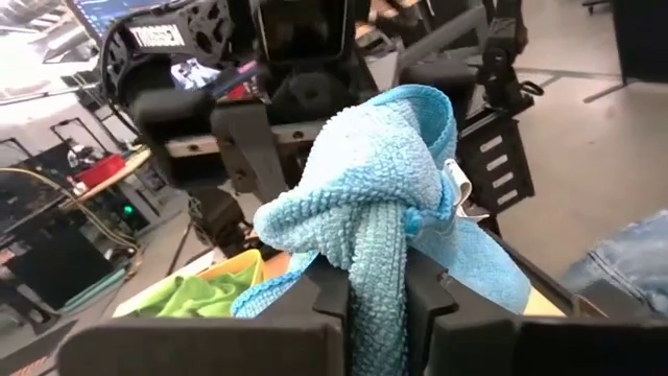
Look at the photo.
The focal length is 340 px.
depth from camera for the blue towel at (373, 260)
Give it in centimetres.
7.8 cm
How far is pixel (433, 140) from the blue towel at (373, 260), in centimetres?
6.5 cm
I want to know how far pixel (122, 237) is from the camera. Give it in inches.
170.7 in
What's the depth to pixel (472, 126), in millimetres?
661 mm
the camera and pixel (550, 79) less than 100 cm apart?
No
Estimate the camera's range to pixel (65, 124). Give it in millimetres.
4560 mm
